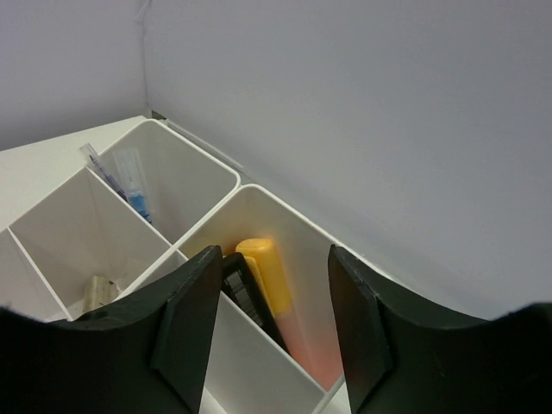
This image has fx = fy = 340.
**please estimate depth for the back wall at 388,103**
11.2 inches

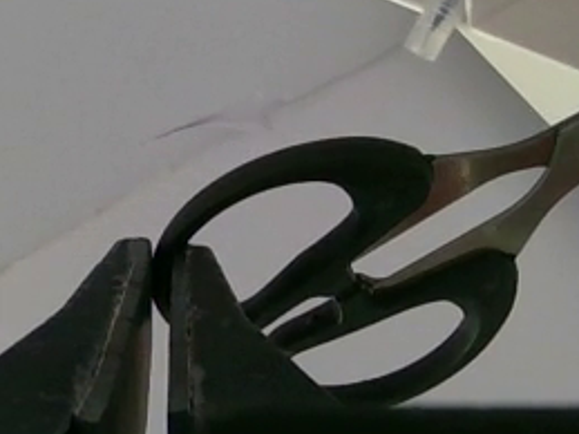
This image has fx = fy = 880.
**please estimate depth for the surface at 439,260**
6.2 inches

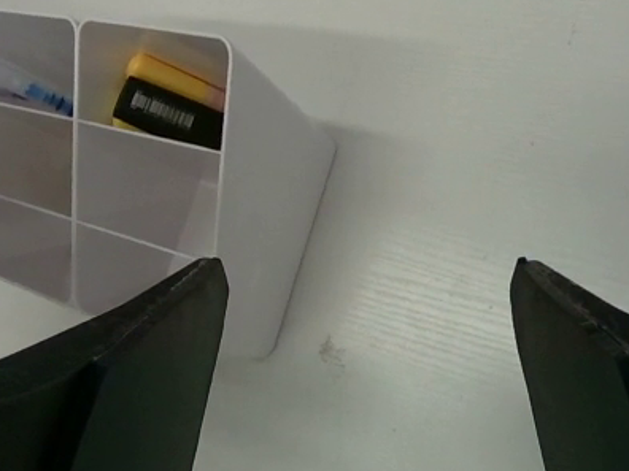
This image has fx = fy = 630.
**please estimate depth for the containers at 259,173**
12.6 inches

